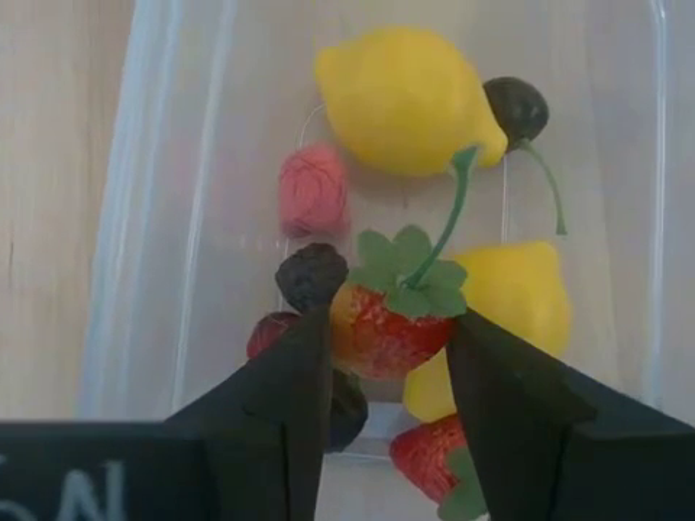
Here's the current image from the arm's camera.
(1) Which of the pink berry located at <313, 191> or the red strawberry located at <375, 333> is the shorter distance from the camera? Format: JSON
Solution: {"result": "red strawberry"}
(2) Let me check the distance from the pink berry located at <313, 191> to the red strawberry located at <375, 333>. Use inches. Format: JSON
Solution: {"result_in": 2.4}
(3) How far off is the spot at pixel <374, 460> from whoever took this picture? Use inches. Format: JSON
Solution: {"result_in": 6.4}
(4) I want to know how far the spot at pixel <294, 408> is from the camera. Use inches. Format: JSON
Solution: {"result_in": 2.8}
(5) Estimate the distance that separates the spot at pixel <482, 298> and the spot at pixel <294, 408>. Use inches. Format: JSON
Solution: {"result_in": 2.9}
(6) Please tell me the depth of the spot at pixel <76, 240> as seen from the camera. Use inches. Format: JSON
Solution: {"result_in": 6.7}
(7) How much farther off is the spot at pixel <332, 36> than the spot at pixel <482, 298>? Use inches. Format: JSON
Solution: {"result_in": 2.3}
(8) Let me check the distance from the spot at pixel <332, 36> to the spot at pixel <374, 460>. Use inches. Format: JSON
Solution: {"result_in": 6.3}
